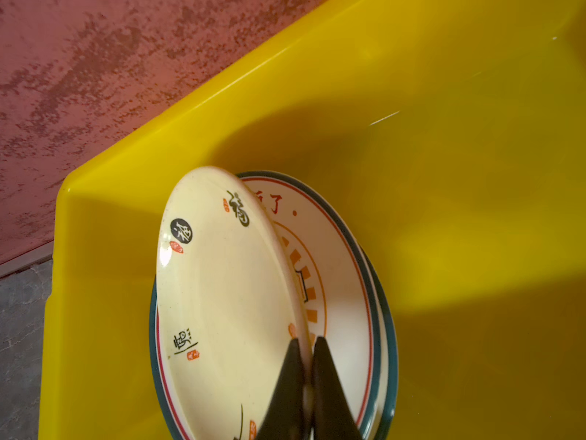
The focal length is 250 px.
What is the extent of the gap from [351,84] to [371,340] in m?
0.132

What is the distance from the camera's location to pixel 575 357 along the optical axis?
125 millimetres

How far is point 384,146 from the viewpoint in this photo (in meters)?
0.180

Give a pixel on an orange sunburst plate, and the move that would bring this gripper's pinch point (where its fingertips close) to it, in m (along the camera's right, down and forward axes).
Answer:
(336, 266), offset (0.018, -0.026, 0.033)

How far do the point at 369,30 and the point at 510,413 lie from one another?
0.203 metres

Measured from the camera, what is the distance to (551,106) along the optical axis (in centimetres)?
14.4

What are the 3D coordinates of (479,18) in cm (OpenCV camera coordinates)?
(9.7, -9.8, 12.2)

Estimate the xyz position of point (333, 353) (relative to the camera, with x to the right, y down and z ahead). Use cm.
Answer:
(2.0, 6.2, 12.3)

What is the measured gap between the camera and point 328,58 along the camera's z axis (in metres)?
0.128

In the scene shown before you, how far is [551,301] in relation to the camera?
132 millimetres

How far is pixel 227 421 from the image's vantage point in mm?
144

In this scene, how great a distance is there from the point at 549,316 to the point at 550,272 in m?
0.022

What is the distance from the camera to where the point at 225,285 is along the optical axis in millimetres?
152

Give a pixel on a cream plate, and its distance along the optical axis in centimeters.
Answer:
(222, 297), 15.5 centimeters

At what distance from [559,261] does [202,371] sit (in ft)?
0.721

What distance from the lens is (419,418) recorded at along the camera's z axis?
0.487ft

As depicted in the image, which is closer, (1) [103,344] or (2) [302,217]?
(2) [302,217]

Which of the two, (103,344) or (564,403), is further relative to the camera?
(103,344)
